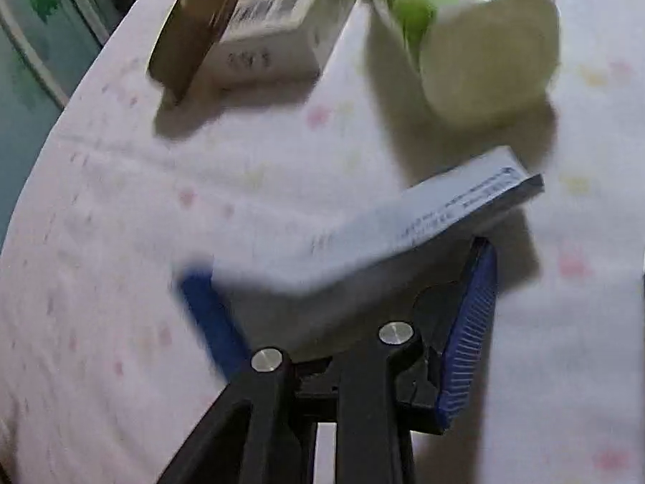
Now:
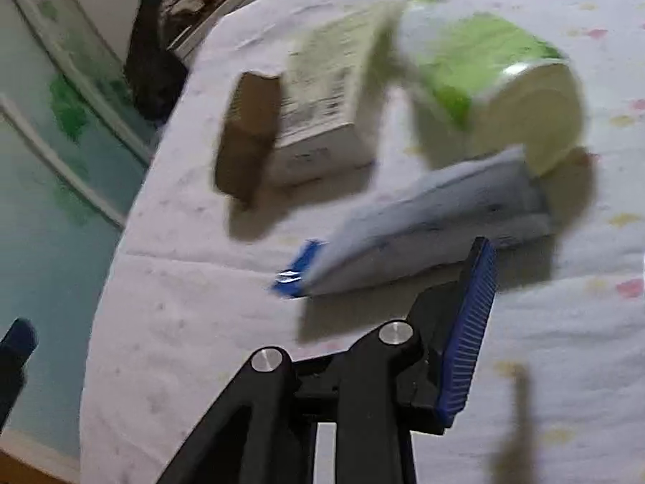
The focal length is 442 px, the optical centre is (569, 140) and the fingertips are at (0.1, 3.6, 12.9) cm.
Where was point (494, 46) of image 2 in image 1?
out of view
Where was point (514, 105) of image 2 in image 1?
[482, 31]
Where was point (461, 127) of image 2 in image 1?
[417, 44]
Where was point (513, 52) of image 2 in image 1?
out of view
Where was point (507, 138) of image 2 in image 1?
[467, 67]
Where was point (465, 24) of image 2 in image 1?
out of view
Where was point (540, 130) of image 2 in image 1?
[506, 67]
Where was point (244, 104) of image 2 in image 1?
out of view
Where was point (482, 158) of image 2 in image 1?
[434, 84]
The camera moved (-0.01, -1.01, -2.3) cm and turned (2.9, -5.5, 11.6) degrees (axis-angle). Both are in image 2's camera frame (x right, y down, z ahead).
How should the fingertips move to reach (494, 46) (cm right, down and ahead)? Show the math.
In image 1: out of view, so can't triangulate
Estimated depth: about 16.5 cm
Right of the camera = (x - centre x) * depth / focal length = (494 - 569) * 16.5 / 442 = -2.8 cm
Down from the camera = (y - centre y) * depth / focal length = (46 - 140) * 16.5 / 442 = -3.5 cm
Offset = (right, down, depth) - fingertips = (-2.8, -3.5, 16.5) - (0.1, 3.6, 12.9) = (-2.9, -7.1, 3.6) cm
Between the fingers? no
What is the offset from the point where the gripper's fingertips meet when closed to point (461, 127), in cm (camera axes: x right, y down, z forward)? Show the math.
In image 1: (417, 44)
Lens distortion: too large to triangulate
Estimated depth: about 15.1 cm
Right of the camera = (x - centre x) * depth / focal length = (461 - 569) * 15.1 / 442 = -3.7 cm
Down from the camera = (y - centre y) * depth / focal length = (127 - 140) * 15.1 / 442 = -0.4 cm
Offset = (right, down, depth) - fingertips = (-3.7, -0.4, 15.1) - (0.1, 3.6, 12.9) = (-3.8, -4.0, 2.2) cm
Between the fingers? no
